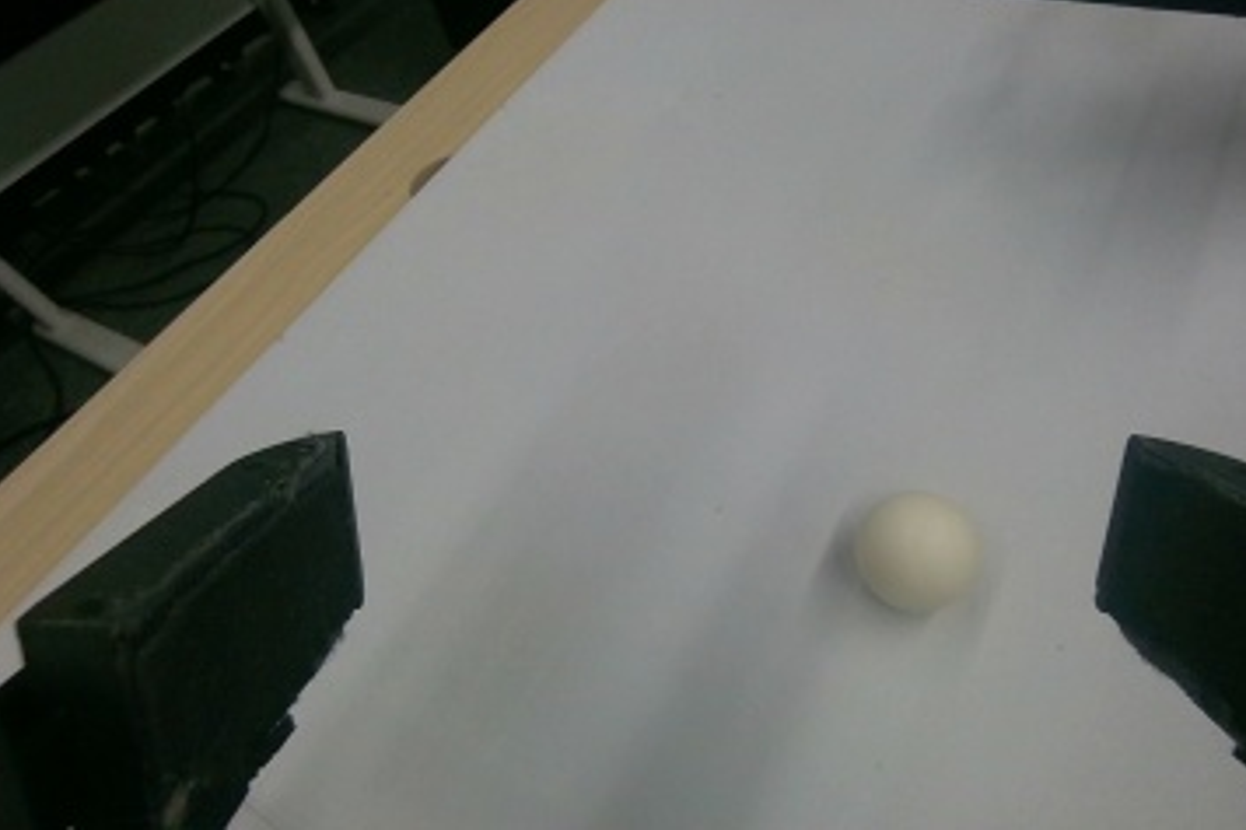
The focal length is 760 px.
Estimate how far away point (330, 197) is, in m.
0.477
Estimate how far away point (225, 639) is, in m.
0.061
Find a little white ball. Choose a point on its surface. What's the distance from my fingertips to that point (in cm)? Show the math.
Where the fingertips would meet: at (726, 460), depth ≈ 11.4 cm
Little white ball: at (915, 555), depth ≈ 24.0 cm
Forward = object depth − fingertip depth = 24.0 − 11.4 = 12.6 cm
Right of the fingertips ≈ 7.1 cm
Down from the fingertips ≈ 3.8 cm
Total distance = √(forward² + right² + down²) = √(12.6² + 7.1² + 3.8²) = 15.0 cm
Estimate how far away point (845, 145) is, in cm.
40.9
